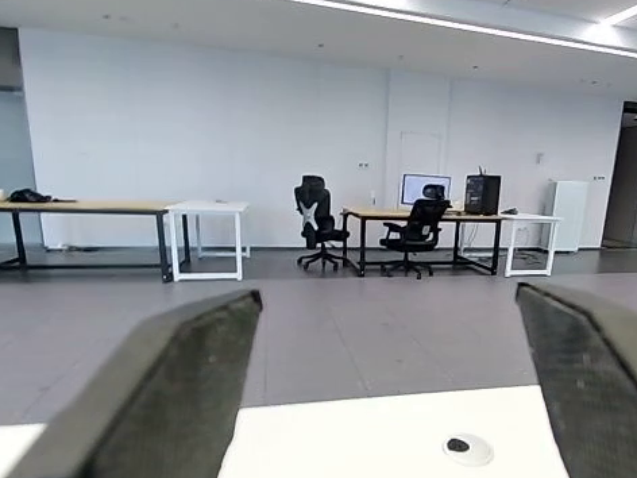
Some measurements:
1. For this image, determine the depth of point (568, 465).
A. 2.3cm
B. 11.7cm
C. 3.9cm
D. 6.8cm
D. 6.8cm
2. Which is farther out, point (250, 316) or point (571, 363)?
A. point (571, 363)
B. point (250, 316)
B. point (250, 316)
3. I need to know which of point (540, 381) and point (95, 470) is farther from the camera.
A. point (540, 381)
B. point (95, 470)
A. point (540, 381)
